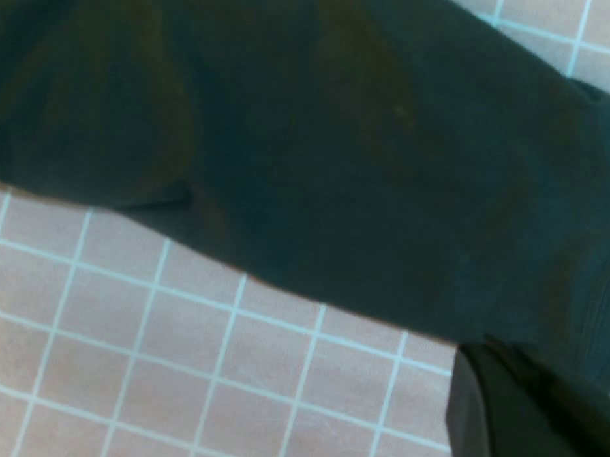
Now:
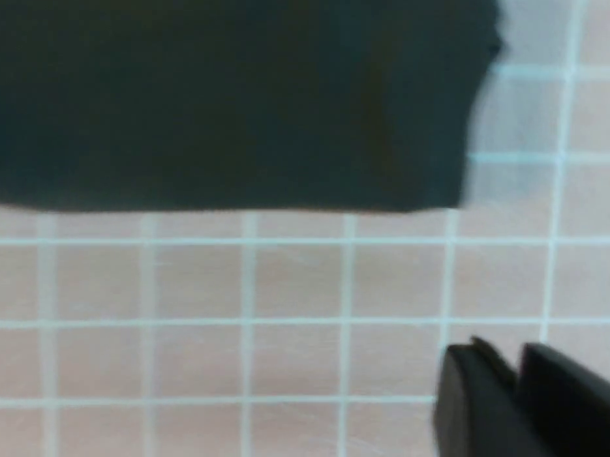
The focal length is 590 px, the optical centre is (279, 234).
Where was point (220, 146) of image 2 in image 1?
[397, 273]
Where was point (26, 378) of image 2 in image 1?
[181, 419]
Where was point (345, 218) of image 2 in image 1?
hidden
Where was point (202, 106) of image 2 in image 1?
[391, 239]
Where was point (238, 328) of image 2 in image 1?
[369, 428]
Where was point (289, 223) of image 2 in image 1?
[435, 351]
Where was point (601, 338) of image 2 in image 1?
out of view
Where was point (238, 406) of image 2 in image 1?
out of view
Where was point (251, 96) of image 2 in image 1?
[432, 242]
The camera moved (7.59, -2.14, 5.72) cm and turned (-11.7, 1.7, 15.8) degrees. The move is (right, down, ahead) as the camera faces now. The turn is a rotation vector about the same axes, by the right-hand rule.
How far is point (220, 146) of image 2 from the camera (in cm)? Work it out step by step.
Same point in image 1: (397, 273)
Lens distortion: small
Corrected for the turn = (397, 273) rotated by (11.7, -1.7, -15.8) degrees = (370, 122)
Shift in x = 370 - 220 = 150 px
Pixels from centre = 370 - 279 = 91 px
Depth = (focal length * move right - pixels from centre * move ahead) / shift = (590 * 7.59 - 91 * 5.72) / 150 = (4478.1 - 520.52) / 150 = 3957.58 / 150 = 26.4 cm
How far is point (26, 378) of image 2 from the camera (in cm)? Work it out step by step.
Same point in image 1: (181, 419)
Lens distortion: small
Corrected for the turn = (181, 419) rotated by (11.7, -1.7, -15.8) degrees = (204, 316)
Shift in x = 204 - 26 = 178 px
Pixels from centre = 204 - 279 = -75 px
Depth = (focal length * move right - pixels from centre * move ahead) / shift = (590 * 7.59 - (-75) * 5.72) / 178 = (4478.1 - (-429)) / 178 = 4907.1 / 178 = 27.6 cm
